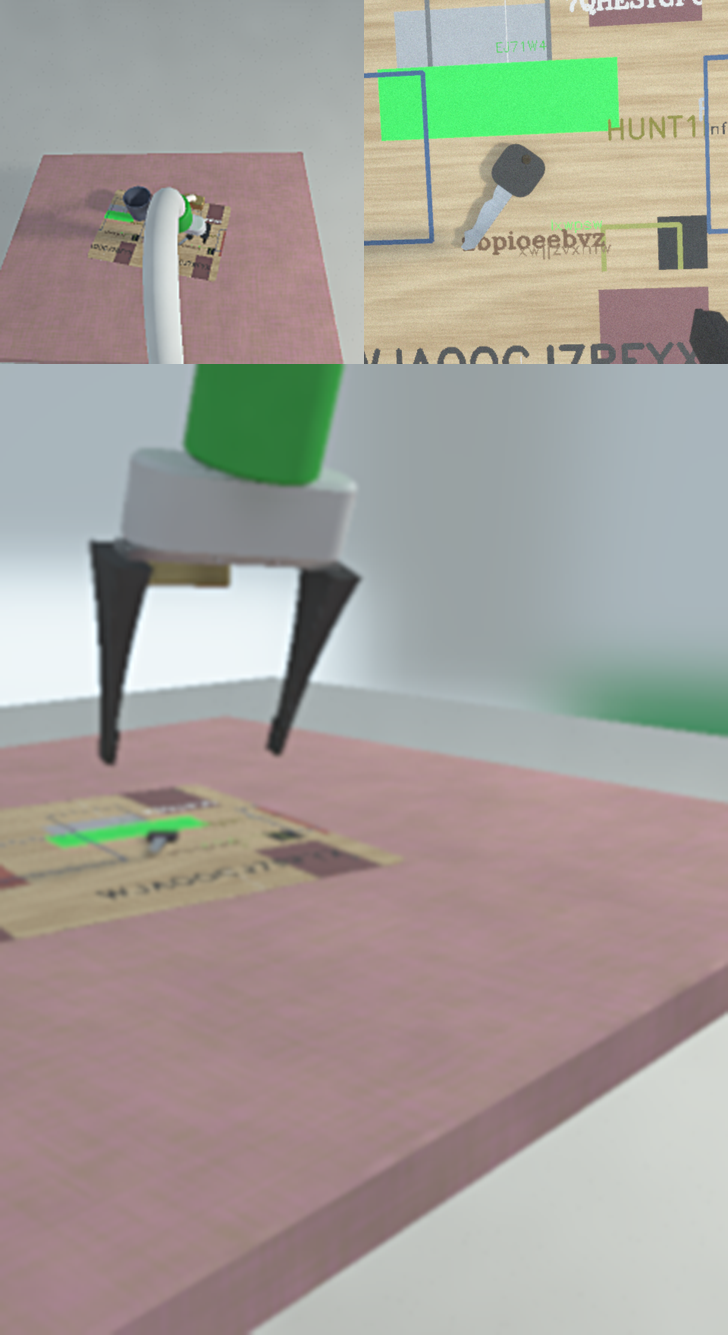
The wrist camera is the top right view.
(1) Along the approach direction, how far is the key past the fingertips? I need it in centimetres.
Solution: 6.0
(2) Is the key on the gripper's line, within 2.9 cm?
Solution: yes
